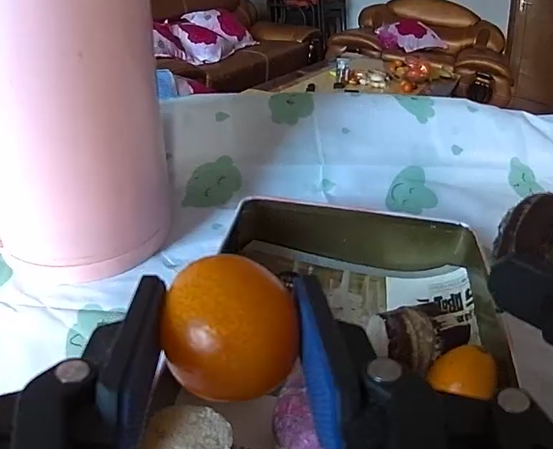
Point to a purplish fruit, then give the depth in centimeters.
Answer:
[301,428], 15.0 centimeters

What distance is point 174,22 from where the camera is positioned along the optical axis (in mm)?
2556

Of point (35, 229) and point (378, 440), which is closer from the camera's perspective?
point (378, 440)

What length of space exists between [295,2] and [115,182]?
3998 mm

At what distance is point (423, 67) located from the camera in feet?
6.643

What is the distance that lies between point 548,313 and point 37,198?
10.11 inches

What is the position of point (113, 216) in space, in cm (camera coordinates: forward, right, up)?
(26.1, -10.1, 0.3)

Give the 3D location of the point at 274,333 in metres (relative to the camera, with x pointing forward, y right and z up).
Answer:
(0.103, 0.000, -0.026)

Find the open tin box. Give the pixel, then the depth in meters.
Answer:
(386, 234), 0.275 meters

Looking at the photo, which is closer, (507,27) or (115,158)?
(115,158)

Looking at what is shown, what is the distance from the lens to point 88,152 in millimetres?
234

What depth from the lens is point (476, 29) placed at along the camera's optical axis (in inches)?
128.85

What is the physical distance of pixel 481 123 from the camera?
42.6 centimetres

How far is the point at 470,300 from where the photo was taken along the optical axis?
0.245m

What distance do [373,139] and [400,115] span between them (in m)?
0.043

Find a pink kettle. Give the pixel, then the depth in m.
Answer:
(57, 95), 0.209 m

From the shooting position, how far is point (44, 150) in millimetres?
222

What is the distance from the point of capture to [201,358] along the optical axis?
0.319ft

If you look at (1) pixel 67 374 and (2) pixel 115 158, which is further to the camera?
(2) pixel 115 158

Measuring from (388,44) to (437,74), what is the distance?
1.138 metres
